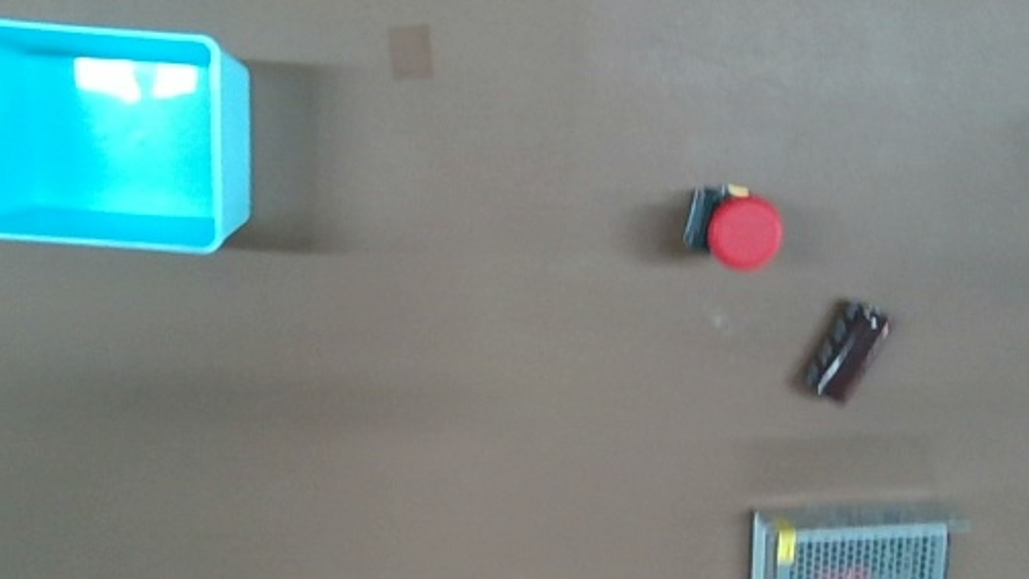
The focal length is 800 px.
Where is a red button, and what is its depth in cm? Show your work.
Pixel: (743, 228)
Edge pixels: (708, 233), (782, 233)
Apparent size = 782 - 708 = 74 px
Real size ~ 3.9 cm
Depth = focal length * real size / apparent size = 800 * 3.9 / 74 = 42.2 cm
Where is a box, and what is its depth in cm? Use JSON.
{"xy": [74, 134], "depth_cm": 46.2}
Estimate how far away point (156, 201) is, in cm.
47.4
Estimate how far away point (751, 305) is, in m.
0.498
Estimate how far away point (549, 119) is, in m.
0.468
